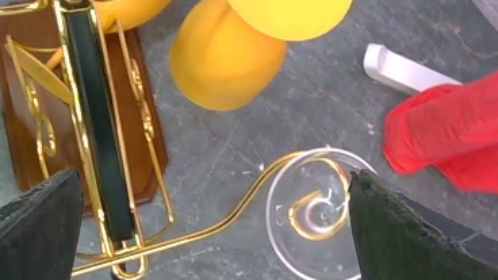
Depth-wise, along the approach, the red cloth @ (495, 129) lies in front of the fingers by 16.2 centimeters.
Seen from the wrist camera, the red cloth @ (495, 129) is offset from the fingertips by 20.7 centimeters right.
